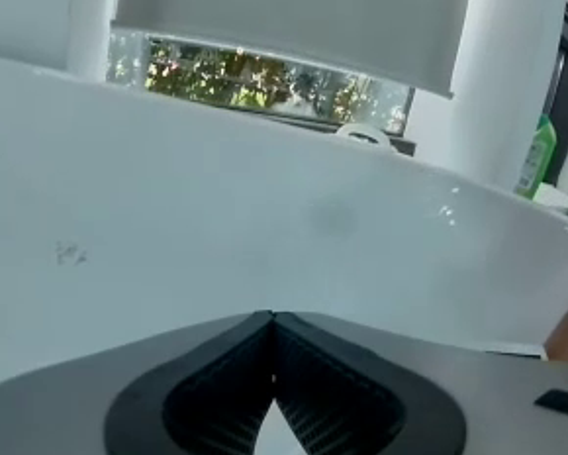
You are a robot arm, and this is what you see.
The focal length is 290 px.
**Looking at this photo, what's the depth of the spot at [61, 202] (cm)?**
27.9 cm

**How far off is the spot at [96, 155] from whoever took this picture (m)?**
0.269 m

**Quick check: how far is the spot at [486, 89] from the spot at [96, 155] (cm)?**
72.7 cm

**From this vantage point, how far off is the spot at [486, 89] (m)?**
0.530 m

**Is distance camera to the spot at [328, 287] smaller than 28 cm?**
no

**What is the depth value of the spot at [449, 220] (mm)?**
327 mm

